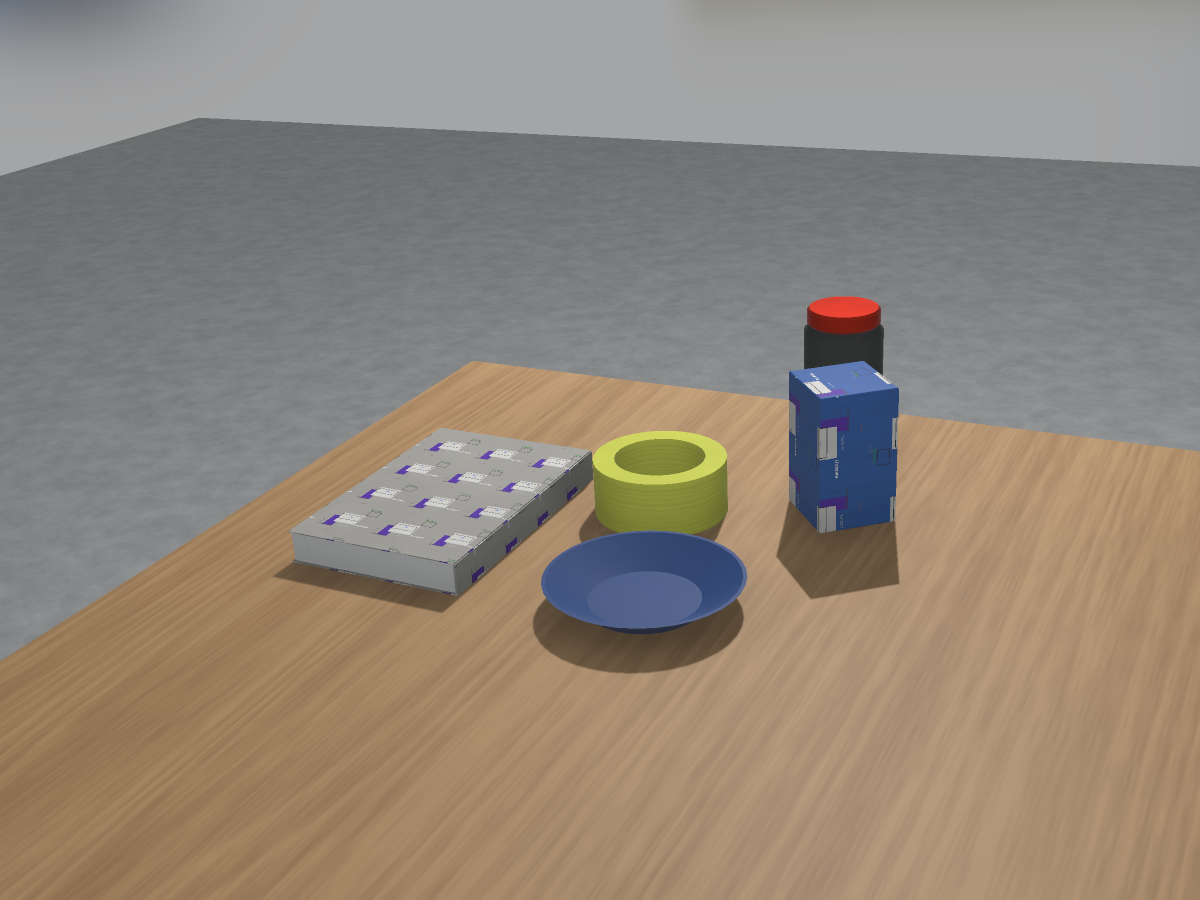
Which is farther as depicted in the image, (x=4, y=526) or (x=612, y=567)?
(x=4, y=526)

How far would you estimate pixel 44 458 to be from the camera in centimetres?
333.5

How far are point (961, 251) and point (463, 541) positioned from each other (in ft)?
11.691

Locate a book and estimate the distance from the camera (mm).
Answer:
[443, 510], 1215 mm

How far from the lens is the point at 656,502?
1198 mm

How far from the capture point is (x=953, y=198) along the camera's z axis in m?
5.038

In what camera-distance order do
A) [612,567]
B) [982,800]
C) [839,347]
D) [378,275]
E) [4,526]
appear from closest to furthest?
[982,800] < [612,567] < [839,347] < [4,526] < [378,275]

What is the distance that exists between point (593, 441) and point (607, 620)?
345mm

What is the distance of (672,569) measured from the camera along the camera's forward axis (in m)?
1.148

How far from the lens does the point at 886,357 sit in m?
3.654

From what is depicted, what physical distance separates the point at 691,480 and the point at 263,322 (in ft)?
10.375

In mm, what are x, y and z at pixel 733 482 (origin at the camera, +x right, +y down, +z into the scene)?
(116, 28, 1303)

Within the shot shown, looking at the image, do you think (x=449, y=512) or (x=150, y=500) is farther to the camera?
(x=150, y=500)

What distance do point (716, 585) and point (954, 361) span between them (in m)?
2.627

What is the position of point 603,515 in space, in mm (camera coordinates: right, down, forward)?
(3, 54, 1233)

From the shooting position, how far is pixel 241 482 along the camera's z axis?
315.7cm

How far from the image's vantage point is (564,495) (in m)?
1.277

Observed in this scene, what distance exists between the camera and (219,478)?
3182mm
